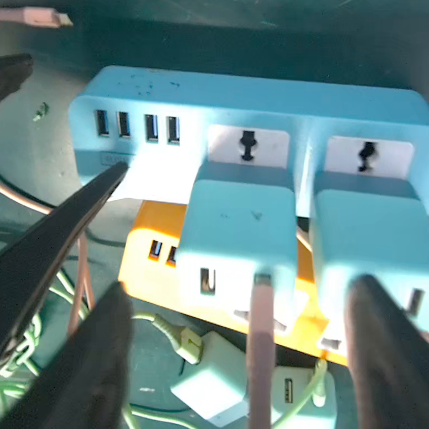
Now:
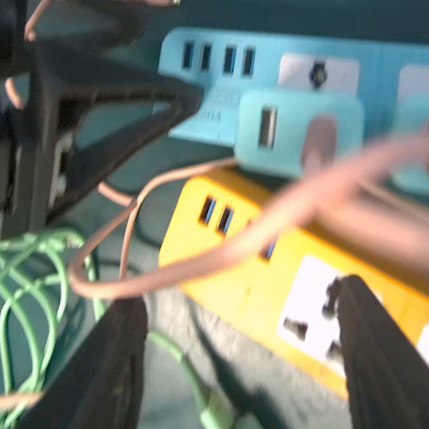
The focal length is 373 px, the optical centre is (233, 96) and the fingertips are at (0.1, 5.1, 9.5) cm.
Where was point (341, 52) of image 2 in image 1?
[271, 122]
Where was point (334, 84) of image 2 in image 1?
[265, 151]
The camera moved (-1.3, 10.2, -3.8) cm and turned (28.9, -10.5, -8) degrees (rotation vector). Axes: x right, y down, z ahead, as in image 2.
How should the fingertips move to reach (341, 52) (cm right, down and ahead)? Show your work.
Match in image 1: (271, 122)
Lens distortion: small
Corrected for the turn = (271, 122) rotated by (-28.9, 10.5, 8) degrees = (338, 356)
Disparity in y = 356 - 52 = 304 px
Pixels from centre = 356 - 96 = 260 px
Depth = (focal length * move down - pixels from centre * move ahead) / disparity = (373 * 10.2 - 260 * (-3.8)) / 304 = (3804.6 - (-988)) / 304 = 4792.6 / 304 = 15.8 cm
Right of the camera: about 4.6 cm
Down from the camera: about -1.7 cm
Offset = (right, down, depth) - fingertips = (4.6, -1.7, 15.8) - (0.1, 5.1, 9.5) = (4.5, -6.8, 6.3) cm
Is that point where the fingertips would close? no
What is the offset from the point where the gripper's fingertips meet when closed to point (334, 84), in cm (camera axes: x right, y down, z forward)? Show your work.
Match in image 1: (265, 151)
Lens distortion: small
Corrected for the turn = (265, 151) rotated by (-28.9, 10.5, 8) degrees = (328, 398)
Disparity in y = 398 - 84 = 314 px
Pixels from centre = 398 - 96 = 302 px
Depth = (focal length * move down - pixels from centre * move ahead) / disparity = (373 * 10.2 - 302 * (-3.8)) / 314 = (3804.6 - (-1147.6)) / 314 = 4952.2 / 314 = 15.8 cm
Right of the camera = (x - centre x) * depth / focal length = (334 - 233) * 15.8 / 373 = 4.3 cm
Down from the camera = (y - centre y) * depth / focal length = (84 - 96) * 15.8 / 373 = -0.5 cm
Offset = (right, down, depth) - fingertips = (4.3, -0.5, 15.8) - (0.1, 5.1, 9.5) = (4.2, -5.6, 6.3) cm
Is that point where the fingertips would close? no
